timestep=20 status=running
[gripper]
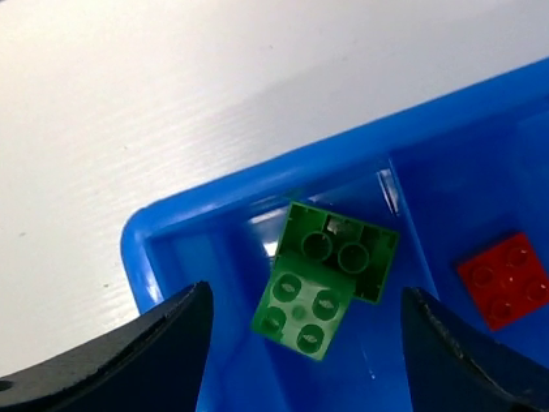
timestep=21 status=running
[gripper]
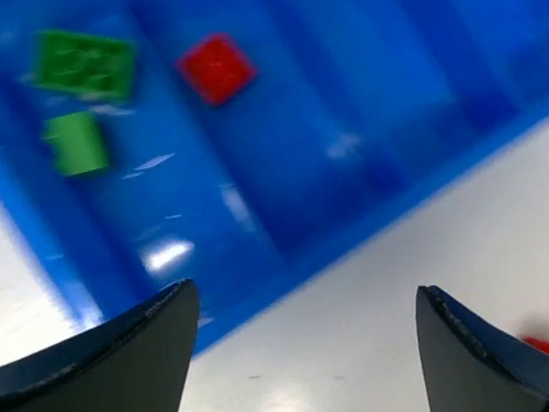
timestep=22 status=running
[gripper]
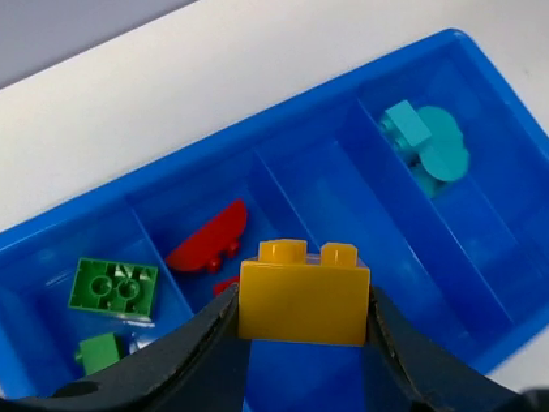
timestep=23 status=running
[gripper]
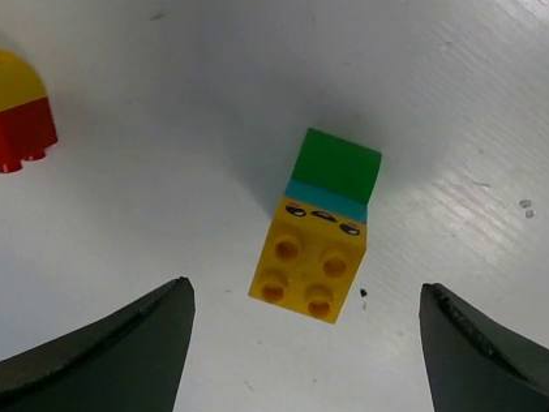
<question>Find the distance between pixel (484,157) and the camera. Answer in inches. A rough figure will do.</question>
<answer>about 8 inches</answer>
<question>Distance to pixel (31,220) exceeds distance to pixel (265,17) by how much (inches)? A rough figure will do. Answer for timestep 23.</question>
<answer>about 2 inches</answer>
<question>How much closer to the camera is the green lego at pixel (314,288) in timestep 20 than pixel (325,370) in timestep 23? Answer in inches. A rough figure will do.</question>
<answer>2 inches</answer>
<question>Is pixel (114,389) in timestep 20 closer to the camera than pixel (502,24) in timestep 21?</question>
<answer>yes</answer>
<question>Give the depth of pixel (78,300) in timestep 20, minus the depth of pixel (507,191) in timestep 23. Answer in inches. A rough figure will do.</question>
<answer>2 inches</answer>
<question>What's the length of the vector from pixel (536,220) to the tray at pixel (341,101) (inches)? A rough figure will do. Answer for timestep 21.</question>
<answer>about 6 inches</answer>
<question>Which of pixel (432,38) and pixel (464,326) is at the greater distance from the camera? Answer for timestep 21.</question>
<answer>pixel (432,38)</answer>
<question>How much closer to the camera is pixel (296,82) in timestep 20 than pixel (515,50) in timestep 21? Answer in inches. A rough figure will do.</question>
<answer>4 inches</answer>
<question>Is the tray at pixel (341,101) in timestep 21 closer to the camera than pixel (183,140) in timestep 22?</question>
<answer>yes</answer>
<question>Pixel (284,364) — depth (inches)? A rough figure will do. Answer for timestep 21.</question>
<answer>about 13 inches</answer>
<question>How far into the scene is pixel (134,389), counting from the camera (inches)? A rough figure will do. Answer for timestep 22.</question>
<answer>about 3 inches</answer>
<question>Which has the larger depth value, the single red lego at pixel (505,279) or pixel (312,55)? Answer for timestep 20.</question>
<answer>pixel (312,55)</answer>
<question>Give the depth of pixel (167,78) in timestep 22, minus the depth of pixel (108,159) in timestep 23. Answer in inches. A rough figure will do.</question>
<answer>7 inches</answer>
